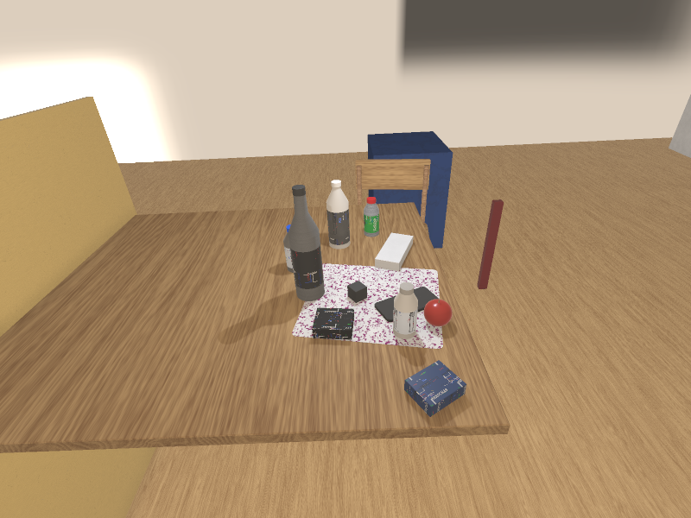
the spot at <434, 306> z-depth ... 84.0 cm
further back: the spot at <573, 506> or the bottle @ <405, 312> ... the spot at <573, 506>
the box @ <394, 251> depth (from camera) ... 110.6 cm
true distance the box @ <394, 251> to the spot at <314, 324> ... 37.9 cm
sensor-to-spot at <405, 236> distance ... 118.0 cm
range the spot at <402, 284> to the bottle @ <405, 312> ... 6.0 cm
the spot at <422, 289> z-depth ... 97.5 cm
